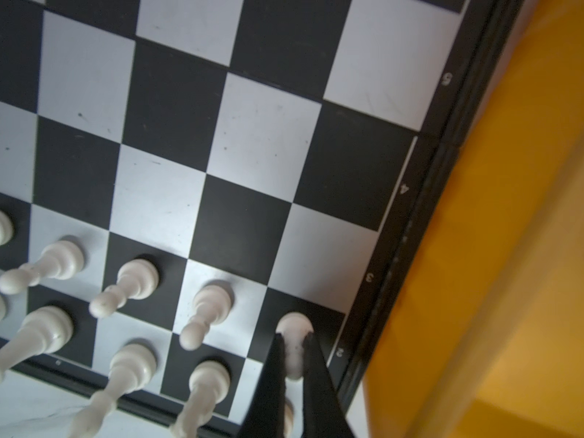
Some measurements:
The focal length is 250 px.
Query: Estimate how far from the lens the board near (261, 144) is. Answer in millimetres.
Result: 92
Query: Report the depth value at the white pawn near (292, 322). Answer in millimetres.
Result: 101
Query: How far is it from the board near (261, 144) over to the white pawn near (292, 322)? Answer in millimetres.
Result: 67
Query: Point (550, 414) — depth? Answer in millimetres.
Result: 128
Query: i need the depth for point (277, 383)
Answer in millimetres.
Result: 70
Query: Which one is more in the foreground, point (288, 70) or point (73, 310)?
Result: point (288, 70)
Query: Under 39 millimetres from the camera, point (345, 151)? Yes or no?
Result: no
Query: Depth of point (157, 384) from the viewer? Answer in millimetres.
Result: 123
